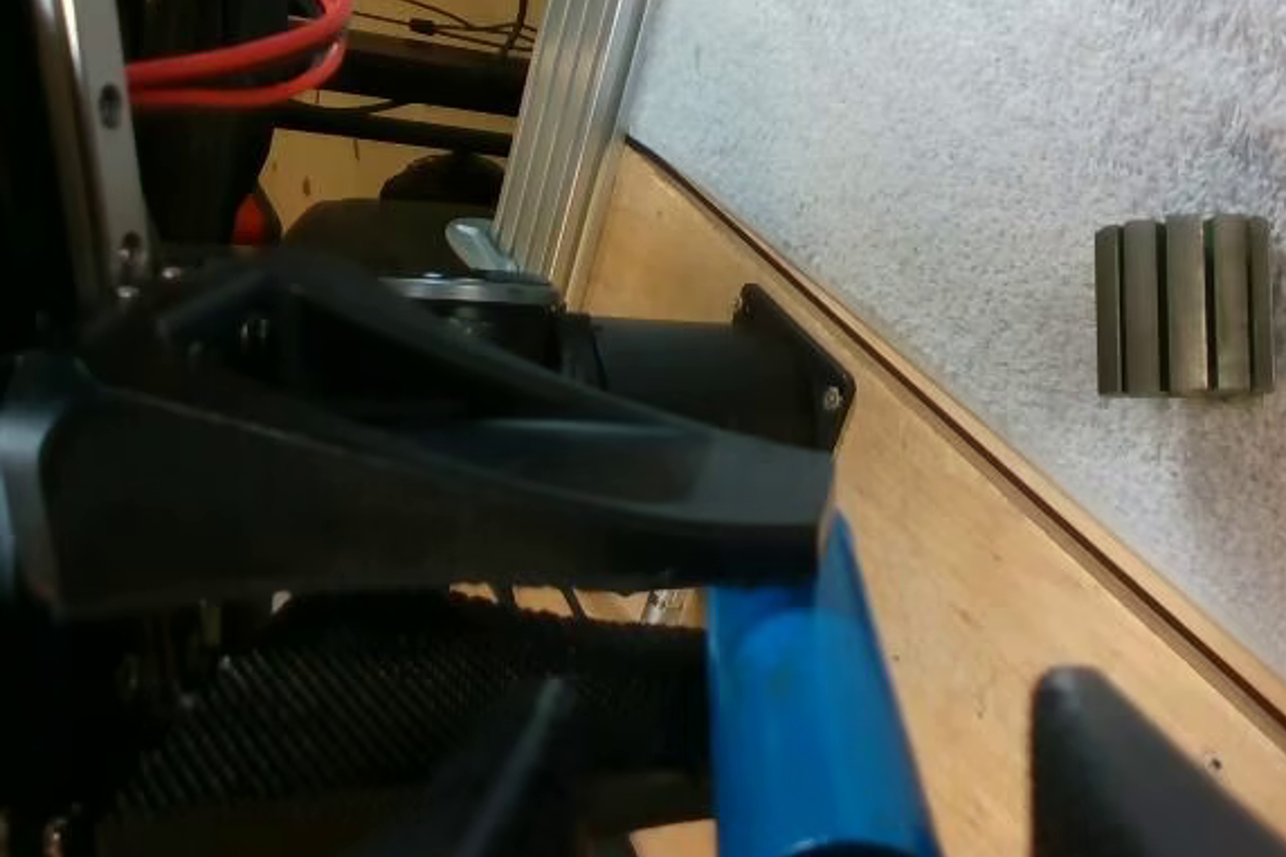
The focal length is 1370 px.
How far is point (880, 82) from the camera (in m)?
0.460
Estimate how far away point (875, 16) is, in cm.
46.3
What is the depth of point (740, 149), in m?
0.533
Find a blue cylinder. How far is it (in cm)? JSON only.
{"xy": [817, 783], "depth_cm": 10.9}
